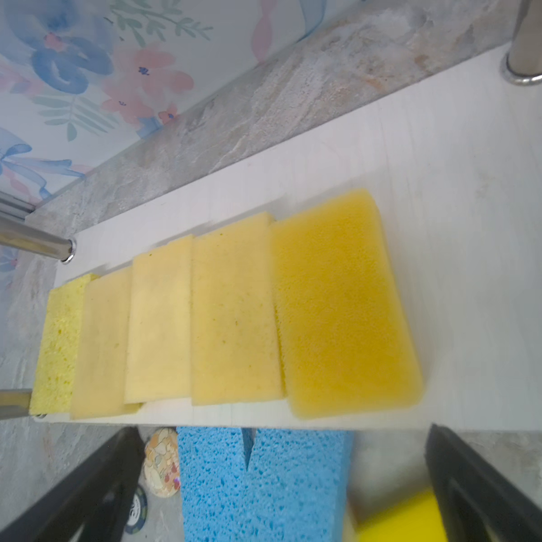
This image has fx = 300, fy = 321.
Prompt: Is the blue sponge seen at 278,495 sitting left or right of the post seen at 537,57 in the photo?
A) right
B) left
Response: B

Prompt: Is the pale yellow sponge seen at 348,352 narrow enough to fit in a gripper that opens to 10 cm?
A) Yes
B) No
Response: A

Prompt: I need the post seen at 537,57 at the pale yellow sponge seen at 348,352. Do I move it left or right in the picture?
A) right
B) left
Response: B

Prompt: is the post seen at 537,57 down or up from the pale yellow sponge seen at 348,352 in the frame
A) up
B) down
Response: A

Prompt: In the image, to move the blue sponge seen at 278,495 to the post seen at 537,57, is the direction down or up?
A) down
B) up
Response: B

